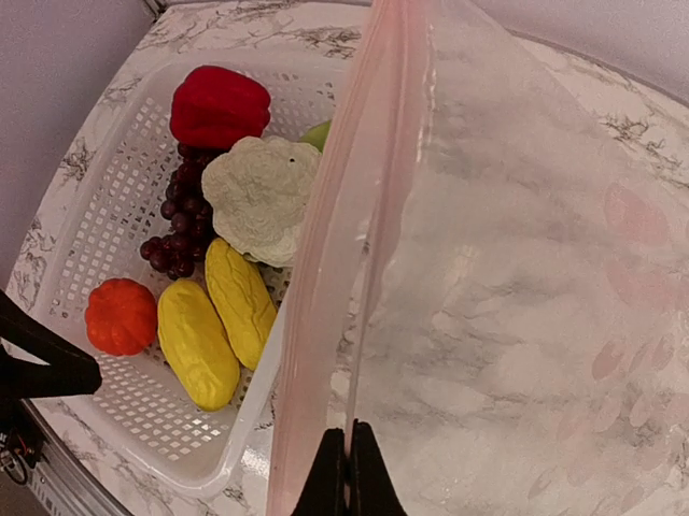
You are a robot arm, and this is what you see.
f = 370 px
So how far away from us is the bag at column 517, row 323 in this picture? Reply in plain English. Depth: 11.2 inches.
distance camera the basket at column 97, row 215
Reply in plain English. Around 12.8 inches.
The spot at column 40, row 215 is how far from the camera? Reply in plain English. 18.9 inches, roughly.
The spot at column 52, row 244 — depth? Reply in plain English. Depth: 17.8 inches.
